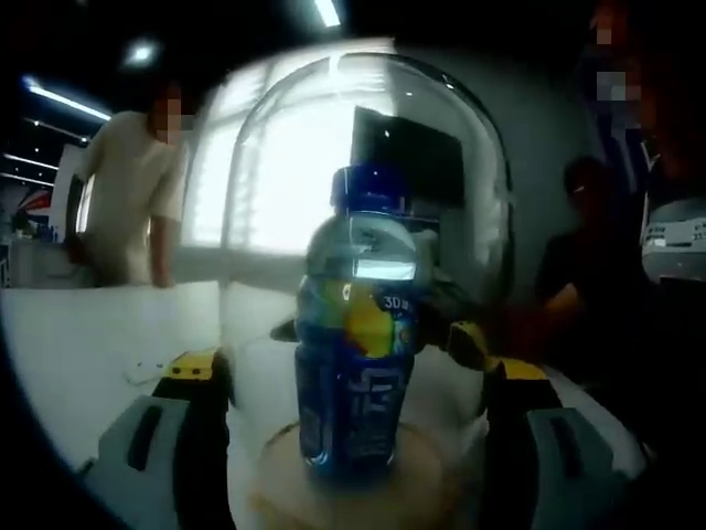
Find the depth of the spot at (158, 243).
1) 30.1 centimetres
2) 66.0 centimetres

2

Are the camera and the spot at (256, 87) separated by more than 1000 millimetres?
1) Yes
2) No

1

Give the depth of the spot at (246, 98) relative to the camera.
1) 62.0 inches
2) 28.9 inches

1

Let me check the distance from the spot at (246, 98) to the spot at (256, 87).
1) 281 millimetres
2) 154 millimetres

2

